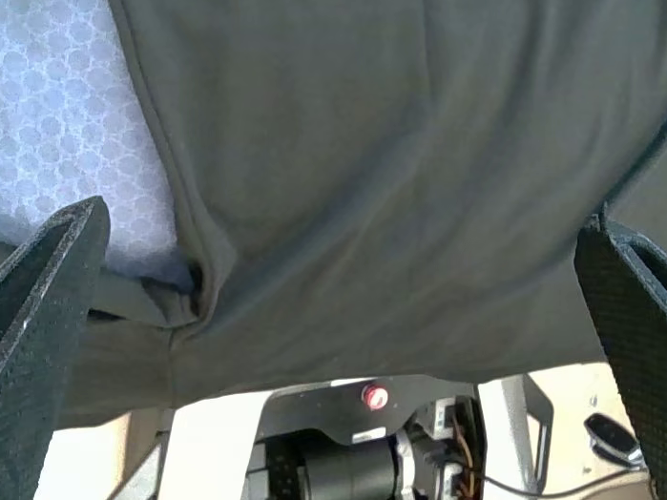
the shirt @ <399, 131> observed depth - 23.6 centimeters
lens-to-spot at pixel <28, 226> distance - 20.5 centimeters
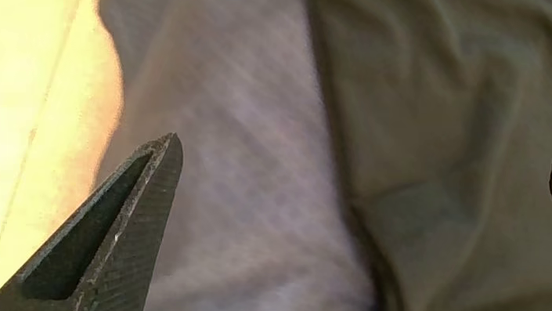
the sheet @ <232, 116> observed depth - 21.2 centimeters
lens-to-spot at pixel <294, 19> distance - 21.5 centimeters
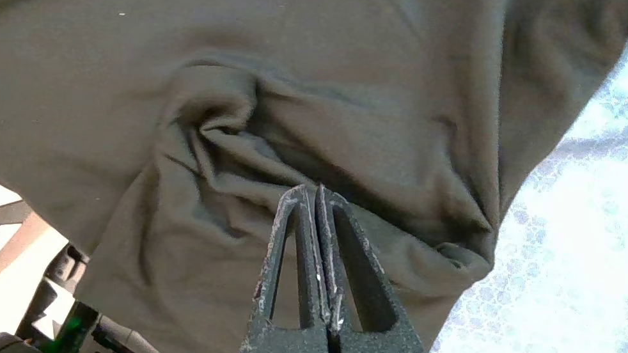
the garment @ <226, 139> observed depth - 18.8 centimeters
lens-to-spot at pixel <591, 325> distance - 20.7 centimeters
